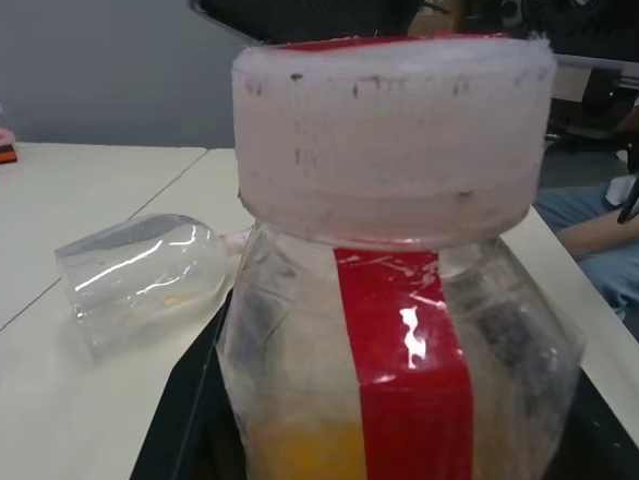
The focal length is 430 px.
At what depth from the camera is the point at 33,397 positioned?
224 millimetres

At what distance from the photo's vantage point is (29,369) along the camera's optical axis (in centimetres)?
24.2

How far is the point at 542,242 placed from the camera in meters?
0.38

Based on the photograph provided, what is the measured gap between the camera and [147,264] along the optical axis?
0.25 m

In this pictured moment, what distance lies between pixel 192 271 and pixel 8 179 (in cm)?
39.9

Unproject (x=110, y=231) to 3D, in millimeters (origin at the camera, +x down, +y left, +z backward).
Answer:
(-5, 123, -253)

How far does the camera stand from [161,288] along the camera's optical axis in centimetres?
25.8

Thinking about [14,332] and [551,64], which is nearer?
[551,64]

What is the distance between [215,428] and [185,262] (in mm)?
214

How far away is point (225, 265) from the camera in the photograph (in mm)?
284

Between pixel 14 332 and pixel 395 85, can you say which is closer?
pixel 395 85

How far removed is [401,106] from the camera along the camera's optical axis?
58mm

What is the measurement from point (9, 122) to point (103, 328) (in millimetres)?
698

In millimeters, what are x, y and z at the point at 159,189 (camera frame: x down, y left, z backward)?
(-57, 180, -488)

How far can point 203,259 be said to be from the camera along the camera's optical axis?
0.27 metres

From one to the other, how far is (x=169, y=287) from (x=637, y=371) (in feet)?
0.90

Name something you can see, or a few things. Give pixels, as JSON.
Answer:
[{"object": "wine glass", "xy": [136, 277]}]

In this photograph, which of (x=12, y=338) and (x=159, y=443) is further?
(x=12, y=338)
